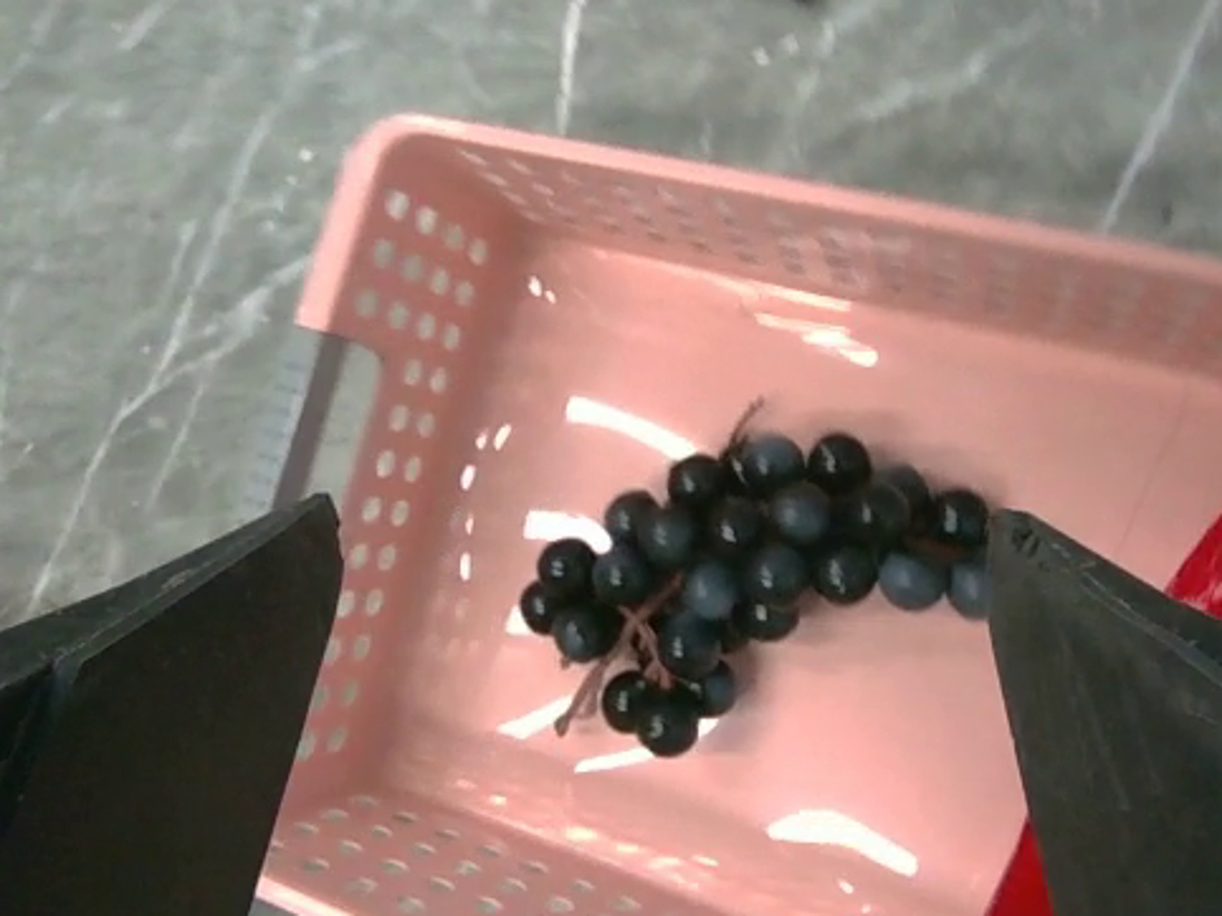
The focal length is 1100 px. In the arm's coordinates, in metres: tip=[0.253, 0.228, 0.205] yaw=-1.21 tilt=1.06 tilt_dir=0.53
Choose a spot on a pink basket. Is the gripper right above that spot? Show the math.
Pink basket: pixel (585, 289)
Where the gripper would land: (849, 554)
Gap right in the picture ≈ -0.092 m
Gap up in the picture ≈ 0.089 m
Picture right, in the arm's axes = (cos(yaw), sin(yaw)) = (cos(-1.21), sin(-1.21)) = (0.353, -0.936)
Picture up, in the arm's axes = (-sin(yaw), cos(yaw)) = (0.936, 0.353)
Move = gap right × picture right + gap up × picture up = -0.092 × (0.353, -0.936) + 0.089 × (0.936, 0.353) = (0.051, 0.118) m
Target = tip + move = (0.253, 0.228) + (0.051, 0.118) = (0.304, 0.346) m
Length of the move = √(0.051² + 0.118²) = 0.129 m
Lined up (within 0.02 m)? 0.129 ≥ 0.02, so no
